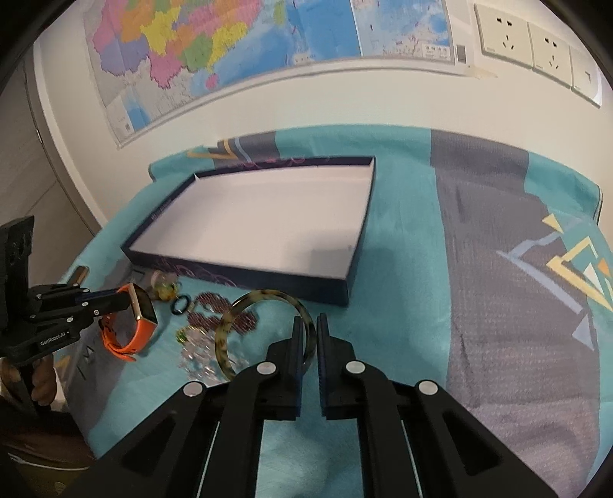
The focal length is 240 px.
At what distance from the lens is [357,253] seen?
0.558ft

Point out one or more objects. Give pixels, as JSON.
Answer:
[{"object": "tortoiseshell bangle", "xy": [251, 299]}, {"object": "black ring", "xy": [179, 305]}]

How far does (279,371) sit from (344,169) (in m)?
0.257

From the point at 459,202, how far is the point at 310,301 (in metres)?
0.191

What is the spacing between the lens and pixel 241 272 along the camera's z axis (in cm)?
16.9

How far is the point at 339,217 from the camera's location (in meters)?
0.230

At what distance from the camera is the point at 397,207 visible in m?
0.224

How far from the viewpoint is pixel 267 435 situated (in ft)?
0.364

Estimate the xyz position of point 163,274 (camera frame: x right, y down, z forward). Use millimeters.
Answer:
(-159, 11, 224)

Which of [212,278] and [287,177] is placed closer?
[212,278]

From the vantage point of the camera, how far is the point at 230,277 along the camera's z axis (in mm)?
181

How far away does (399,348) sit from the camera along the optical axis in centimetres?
13.2

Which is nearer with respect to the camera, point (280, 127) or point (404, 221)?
point (404, 221)

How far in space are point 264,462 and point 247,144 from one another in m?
0.453

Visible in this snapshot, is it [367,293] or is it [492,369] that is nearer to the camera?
[492,369]

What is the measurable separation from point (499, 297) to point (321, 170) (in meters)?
0.244

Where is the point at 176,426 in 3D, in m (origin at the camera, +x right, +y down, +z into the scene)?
(-0.036, 0.044, 0.045)

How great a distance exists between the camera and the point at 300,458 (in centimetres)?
9.8
